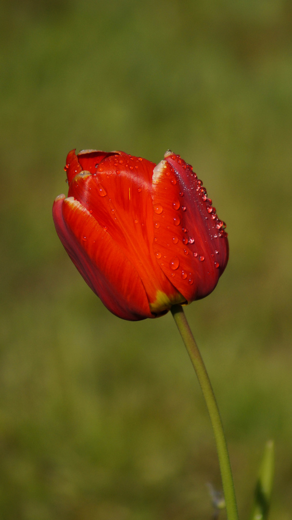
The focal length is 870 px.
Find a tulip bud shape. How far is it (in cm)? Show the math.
Pixel: (140, 231)
Edges: (67, 162), (209, 293)
Span in pixels = sqrt((209 - 67)^2 + (293 - 162)^2) = 193 px
Actual span ≈ 6.3 cm
Distance from the camera = focal length * actual span / span in pixels = 870 * 6.3 / 193 = 28.4 cm
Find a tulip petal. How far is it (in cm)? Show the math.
Pixel: (128, 218)
Edges: (93, 157), (168, 308)
Span in pixels = sqrt((168 - 93)^2 + (308 - 157)^2) = 169 px
Actual span ≈ 5.5 cm
Distance from the camera = focal length * actual span / span in pixels = 870 * 5.5 / 169 = 28.3 cm
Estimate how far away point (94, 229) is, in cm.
27.4
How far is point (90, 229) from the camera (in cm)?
27.4
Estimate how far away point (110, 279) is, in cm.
27.8
